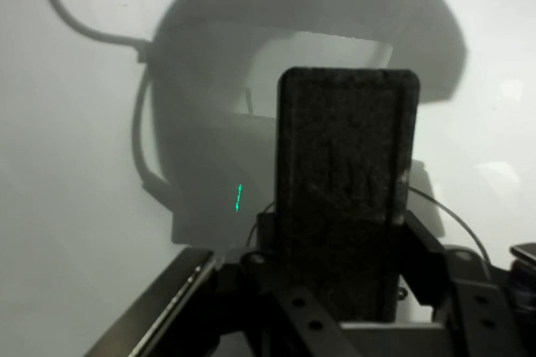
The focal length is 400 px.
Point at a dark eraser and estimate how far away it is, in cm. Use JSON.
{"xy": [347, 146], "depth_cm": 15.6}
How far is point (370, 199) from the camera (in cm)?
15.7
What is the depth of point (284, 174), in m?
0.16
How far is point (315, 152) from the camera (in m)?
0.16
